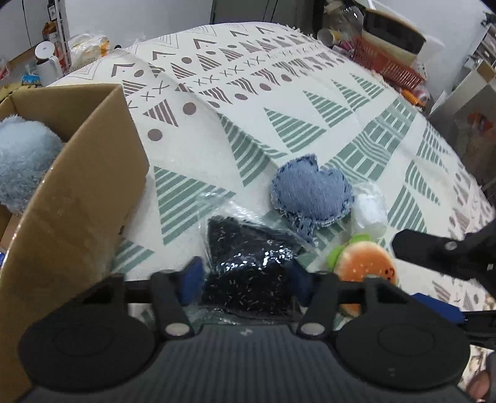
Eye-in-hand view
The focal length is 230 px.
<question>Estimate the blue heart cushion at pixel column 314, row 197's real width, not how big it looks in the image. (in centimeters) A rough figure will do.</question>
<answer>5 cm</answer>
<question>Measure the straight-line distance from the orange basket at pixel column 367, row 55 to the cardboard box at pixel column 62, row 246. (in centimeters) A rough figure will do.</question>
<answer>59 cm</answer>
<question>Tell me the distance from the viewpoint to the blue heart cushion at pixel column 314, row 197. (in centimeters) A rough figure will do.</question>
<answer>16 cm</answer>
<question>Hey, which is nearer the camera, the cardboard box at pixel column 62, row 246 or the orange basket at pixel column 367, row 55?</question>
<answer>the cardboard box</answer>
